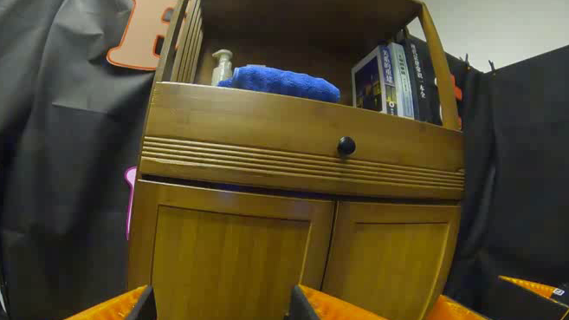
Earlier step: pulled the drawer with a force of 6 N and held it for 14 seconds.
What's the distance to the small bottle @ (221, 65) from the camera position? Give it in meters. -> 0.600 m
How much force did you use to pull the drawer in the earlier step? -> 6 N
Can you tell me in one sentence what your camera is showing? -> It shows a wooden cabinet with a drawer, two doors and an open shelf, seen from a low angle against dark fabric.
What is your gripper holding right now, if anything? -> Nothing that I can see.
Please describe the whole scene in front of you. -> I'm looking up at a brown wooden cabinet with two closed doors below a drawer that has a round black knob. On the open shelf above the drawer are a pump bottle, a folded or rolled blue cloth and some upright books. Dark fabric hangs behind the cabinet on both sides, and orange shapes show along the bottom of the view.
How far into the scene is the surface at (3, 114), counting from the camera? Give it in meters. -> 0.372 m
